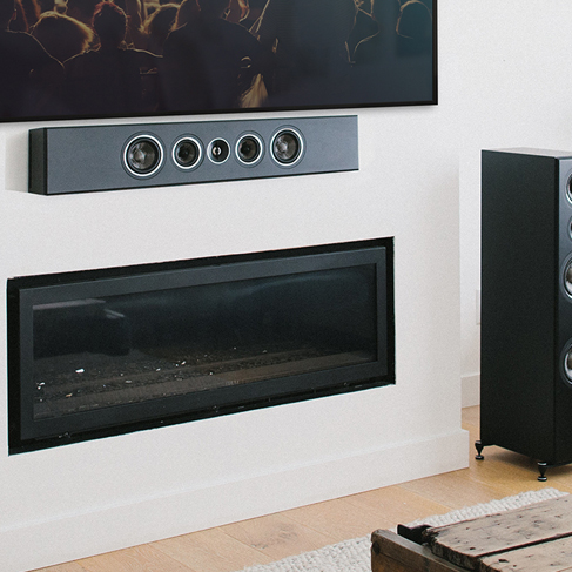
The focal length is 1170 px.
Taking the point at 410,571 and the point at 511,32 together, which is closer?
the point at 410,571

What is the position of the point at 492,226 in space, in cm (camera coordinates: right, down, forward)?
(63, -19, 364)

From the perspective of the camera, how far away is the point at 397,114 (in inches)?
134

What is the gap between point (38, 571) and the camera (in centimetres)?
288

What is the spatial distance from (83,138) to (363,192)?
3.03ft

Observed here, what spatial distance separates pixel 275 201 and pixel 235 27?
1.60 feet

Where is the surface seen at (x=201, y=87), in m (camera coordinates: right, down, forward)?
(-0.22, -0.52, 3.00)

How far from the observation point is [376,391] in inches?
137

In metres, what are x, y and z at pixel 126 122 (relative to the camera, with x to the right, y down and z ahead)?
(-0.40, -0.41, 2.91)

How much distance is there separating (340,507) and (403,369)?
1.51 feet

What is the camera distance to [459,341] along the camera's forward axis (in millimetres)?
3681

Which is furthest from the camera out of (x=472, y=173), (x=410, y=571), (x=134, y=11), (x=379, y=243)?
(x=472, y=173)

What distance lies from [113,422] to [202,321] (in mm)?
366

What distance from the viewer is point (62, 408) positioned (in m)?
2.93

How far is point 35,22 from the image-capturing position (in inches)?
107

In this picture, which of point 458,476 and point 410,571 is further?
point 458,476

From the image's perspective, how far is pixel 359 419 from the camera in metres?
3.44

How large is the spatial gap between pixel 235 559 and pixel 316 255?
2.80ft

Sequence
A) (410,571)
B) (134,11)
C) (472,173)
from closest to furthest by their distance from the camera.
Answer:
1. (410,571)
2. (134,11)
3. (472,173)

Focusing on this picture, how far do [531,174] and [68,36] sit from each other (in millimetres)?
1466

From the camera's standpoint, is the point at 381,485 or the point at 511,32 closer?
the point at 381,485

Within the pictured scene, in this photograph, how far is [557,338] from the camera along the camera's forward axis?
3.49 m

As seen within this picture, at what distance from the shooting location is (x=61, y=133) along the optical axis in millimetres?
2740
